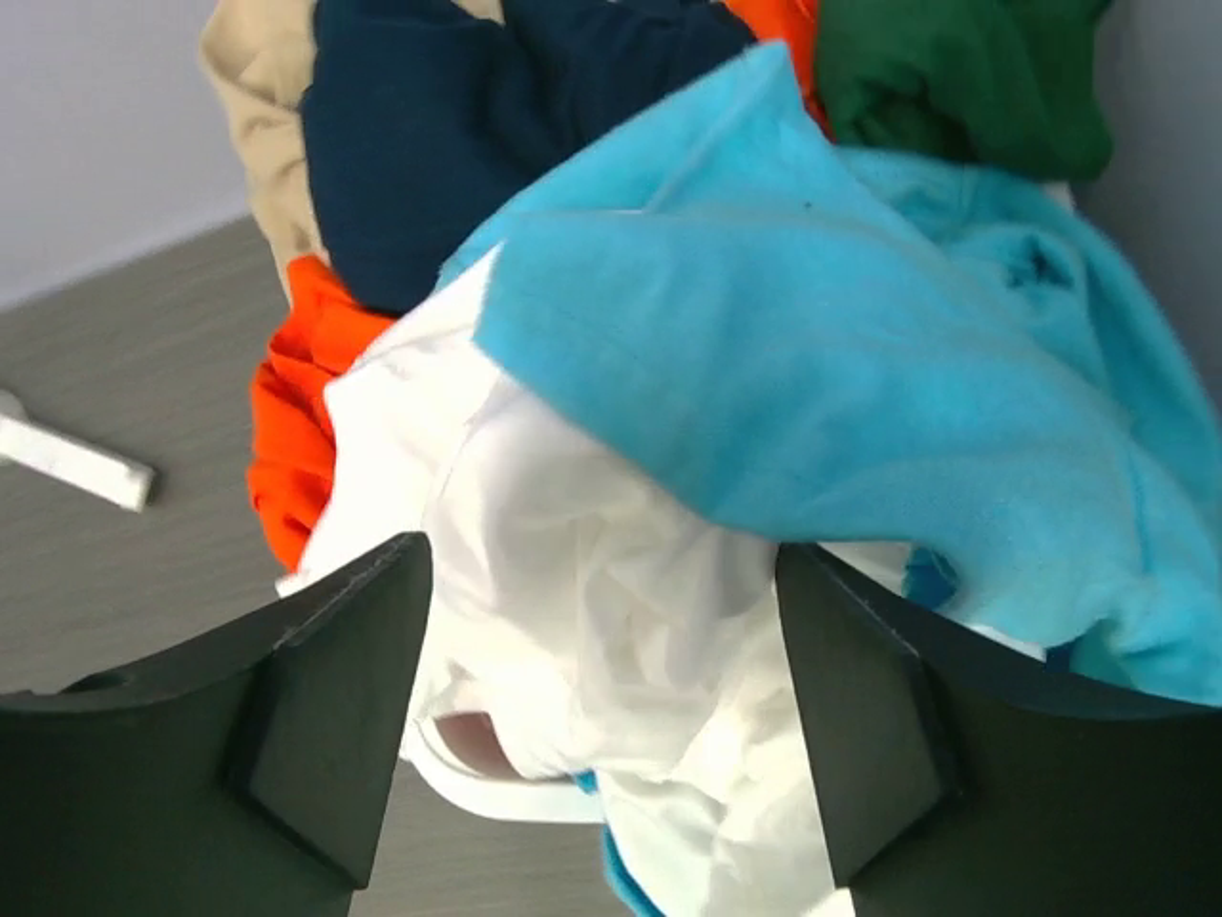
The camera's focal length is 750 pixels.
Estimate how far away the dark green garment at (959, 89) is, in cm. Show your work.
Physical span ≈ 9.9 cm
Edges: (820, 89), (1093, 89)
Span in pixels = 1093 − 820 = 273 px
Distance = focal length × physical span ÷ span in pixels = 750 × 9.9 ÷ 273 = 27.2 cm
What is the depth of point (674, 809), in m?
0.24
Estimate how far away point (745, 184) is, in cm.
22.1
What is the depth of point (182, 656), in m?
0.08
